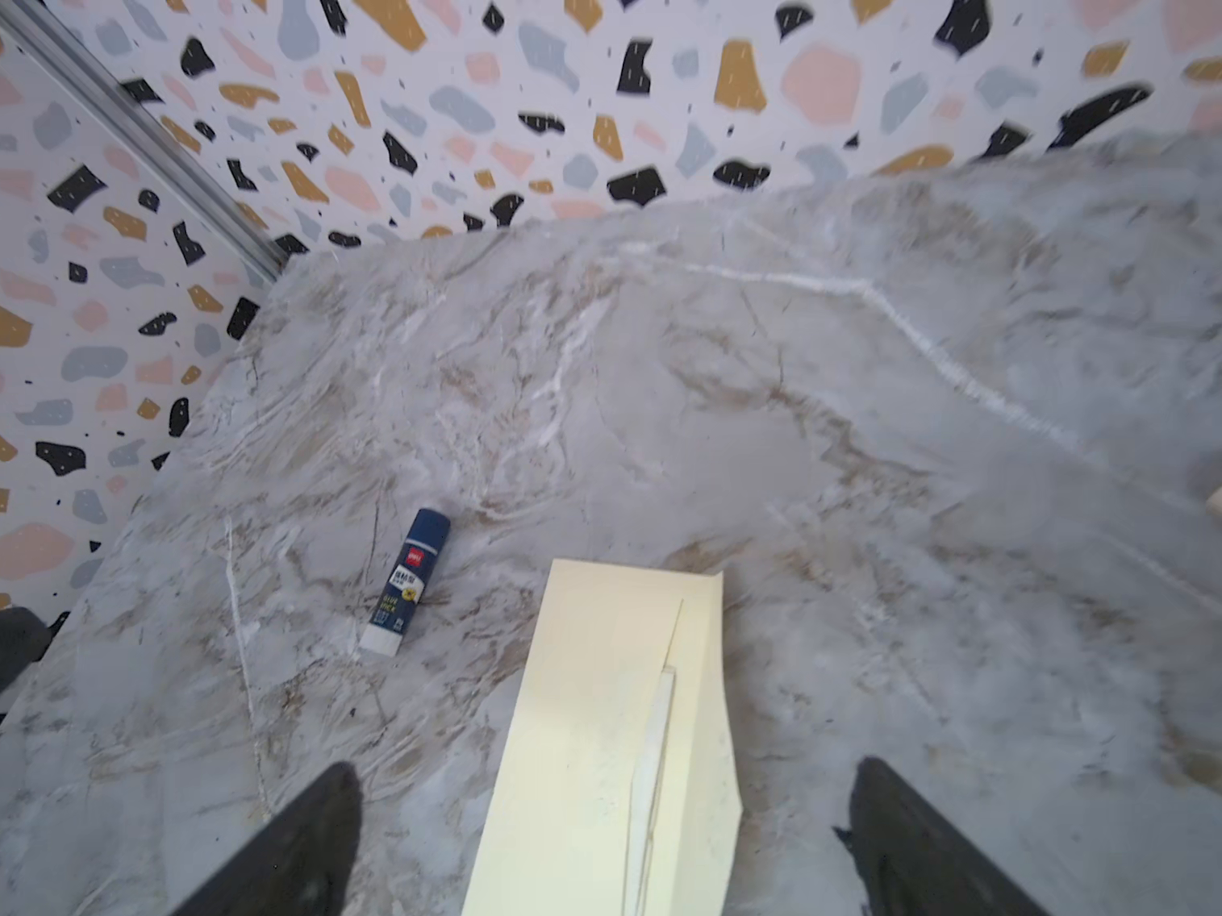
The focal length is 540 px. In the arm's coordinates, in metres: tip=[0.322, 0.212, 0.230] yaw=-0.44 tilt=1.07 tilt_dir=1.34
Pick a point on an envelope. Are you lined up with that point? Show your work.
Envelope: at (599, 755)
Where the gripper would land if it went straight down: (753, 826)
Offset right in the picture: about -0.080 m
Offset up in the picture: about 0.033 m
Picture right, in the arm's axes = (cos(yaw), sin(yaw)) = (cos(-0.44), sin(-0.44)) = (0.905, -0.426)
Picture up, in the arm's axes = (-sin(yaw), cos(yaw)) = (0.426, 0.905)
Move = offset right * picture right + offset up * picture up = -0.080 * (0.905, -0.426) + 0.033 * (0.426, 0.905) = (-0.058, 0.064) m
Target = tip + move = (0.322, 0.212) + (-0.058, 0.064) = (0.264, 0.276) m
Length of the move = sqrt((-0.058)^2 + 0.064^2) = 0.086 m
Lined up (within 0.02 m)? 0.086 >= 0.02, so no
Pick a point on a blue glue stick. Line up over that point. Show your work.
Blue glue stick: at (408, 583)
Where the gripper would land if it went straight down: (753, 826)
Offset right in the picture: about -0.214 m
Offset up in the picture: about 0.139 m
Picture right, in the arm's axes = (cos(yaw), sin(yaw)) = (cos(-0.44), sin(-0.44)) = (0.905, -0.426)
Picture up, in the arm's axes = (-sin(yaw), cos(yaw)) = (0.426, 0.905)
Move = offset right * picture right + offset up * picture up = -0.214 * (0.905, -0.426) + 0.139 * (0.426, 0.905) = (-0.134, 0.217) m
Target = tip + move = (0.322, 0.212) + (-0.134, 0.217) = (0.188, 0.429) m
Length of the move = sqrt((-0.134)^2 + 0.217^2) = 0.255 m
Lined up to begin with (within 0.02 m)? 0.255 >= 0.02, so no
